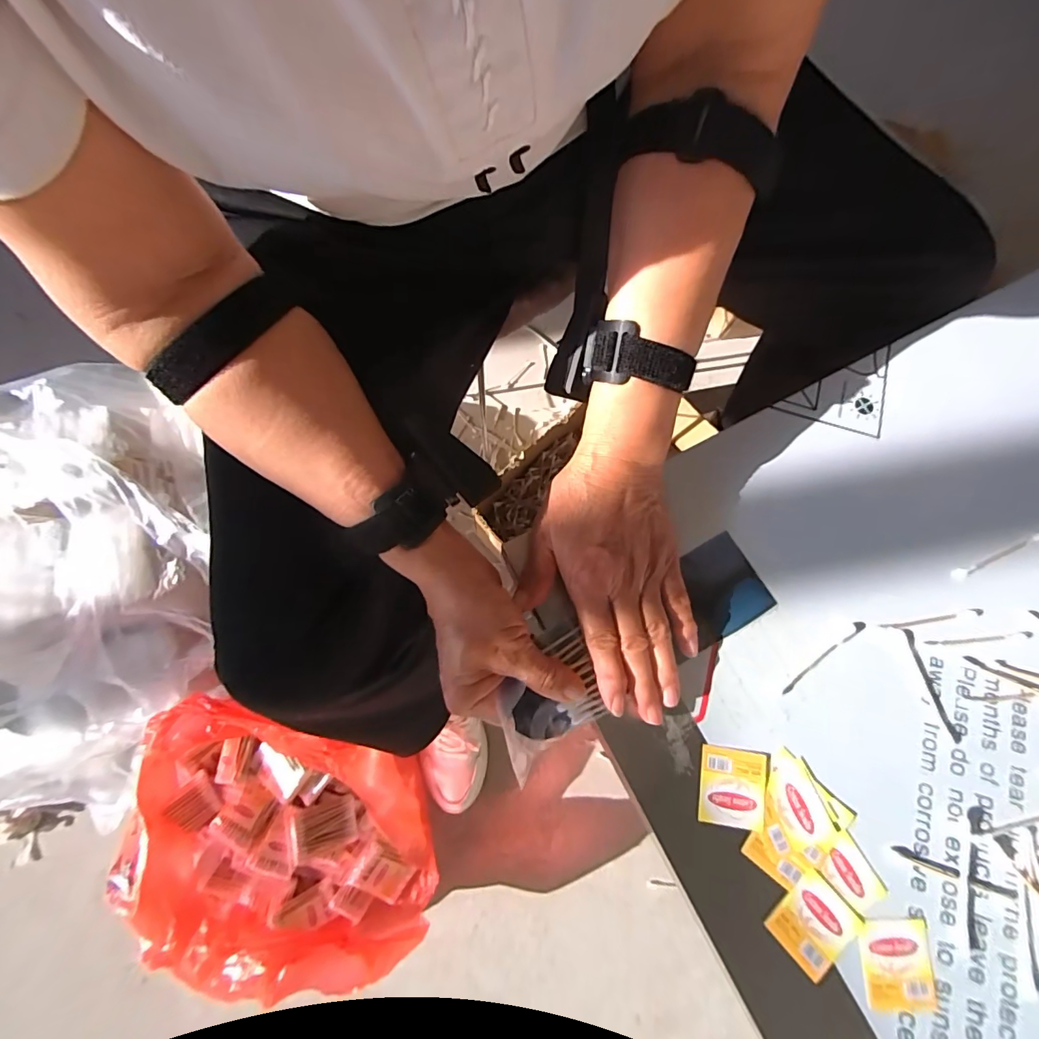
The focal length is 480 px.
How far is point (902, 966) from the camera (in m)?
0.271
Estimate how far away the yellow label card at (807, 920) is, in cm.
27.7
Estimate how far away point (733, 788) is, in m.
0.292
